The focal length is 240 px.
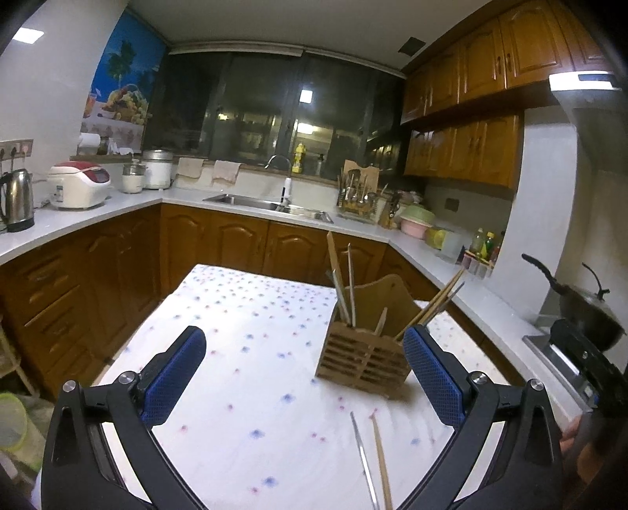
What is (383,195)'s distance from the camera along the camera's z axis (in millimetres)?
1702

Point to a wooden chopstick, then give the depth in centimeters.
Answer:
(382,459), 22.0 centimeters

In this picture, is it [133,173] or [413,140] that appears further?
[413,140]

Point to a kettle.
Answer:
[16,200]

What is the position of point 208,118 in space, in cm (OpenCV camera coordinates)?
(-82.2, -121.7, 175.6)

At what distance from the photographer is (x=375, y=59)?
4.904 feet

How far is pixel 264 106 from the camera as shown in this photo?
1.746 metres

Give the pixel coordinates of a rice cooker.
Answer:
(79, 188)

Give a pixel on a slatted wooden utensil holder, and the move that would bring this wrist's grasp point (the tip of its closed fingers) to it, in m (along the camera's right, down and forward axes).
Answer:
[363,359], offset (0.090, 0.115, 0.197)

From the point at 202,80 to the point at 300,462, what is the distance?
8.176 feet

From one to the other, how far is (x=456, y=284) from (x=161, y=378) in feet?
3.216

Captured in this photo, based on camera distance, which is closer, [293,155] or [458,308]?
[458,308]

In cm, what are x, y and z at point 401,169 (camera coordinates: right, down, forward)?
(87.5, -77.6, 191.2)

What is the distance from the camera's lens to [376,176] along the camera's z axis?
1.697 metres

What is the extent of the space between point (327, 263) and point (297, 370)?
108.1 cm

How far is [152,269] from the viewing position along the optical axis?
133.2 centimetres

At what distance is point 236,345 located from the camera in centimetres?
39.4

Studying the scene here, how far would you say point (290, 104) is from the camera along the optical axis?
1744mm

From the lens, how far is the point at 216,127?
5.865ft

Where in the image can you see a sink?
(267, 204)

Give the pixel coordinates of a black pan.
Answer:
(581, 310)

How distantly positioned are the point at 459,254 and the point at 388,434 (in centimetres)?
115.5

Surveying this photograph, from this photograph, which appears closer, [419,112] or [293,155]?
[419,112]
